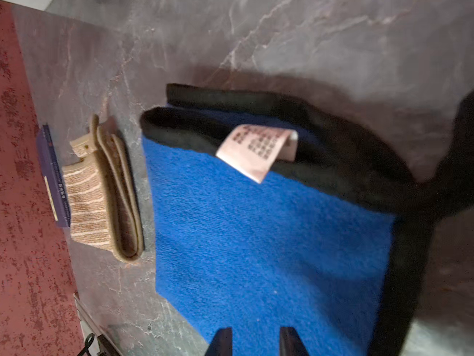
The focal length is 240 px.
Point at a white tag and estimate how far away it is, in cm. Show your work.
Location: (250, 149)
Opposite edges: (243, 173), (273, 127)
Apparent size = sqrt((273 - 243)^2 + (173 - 127)^2) = 55 px
Real size: about 2.2 cm
Distance from the camera = focal length * real size / apparent size = 240 * 2.2 / 55 = 9.6 cm
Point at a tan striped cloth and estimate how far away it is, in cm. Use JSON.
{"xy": [103, 154], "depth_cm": 25.4}
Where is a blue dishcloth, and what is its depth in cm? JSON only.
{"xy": [274, 255], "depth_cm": 12.3}
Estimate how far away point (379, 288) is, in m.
0.10
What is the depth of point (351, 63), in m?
0.10
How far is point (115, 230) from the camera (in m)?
0.26
